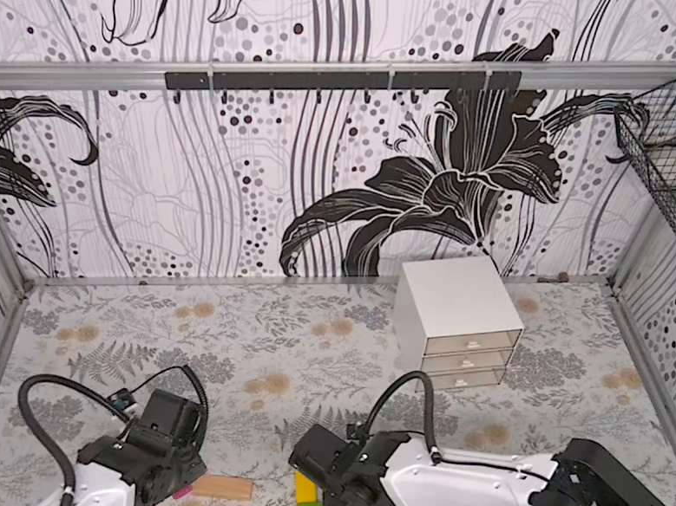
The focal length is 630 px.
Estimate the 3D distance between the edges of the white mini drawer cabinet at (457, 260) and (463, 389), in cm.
21.5
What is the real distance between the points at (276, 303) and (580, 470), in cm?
74.2
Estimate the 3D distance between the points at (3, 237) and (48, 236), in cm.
7.7
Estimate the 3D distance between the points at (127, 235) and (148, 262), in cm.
7.9
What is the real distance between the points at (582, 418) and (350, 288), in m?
0.468
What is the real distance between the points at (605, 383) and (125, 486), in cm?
85.4
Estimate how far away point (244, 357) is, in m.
1.126
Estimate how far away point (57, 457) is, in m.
0.594
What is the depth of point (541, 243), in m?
1.220
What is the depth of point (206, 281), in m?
1.278
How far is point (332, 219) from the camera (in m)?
1.179
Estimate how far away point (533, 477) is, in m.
0.529
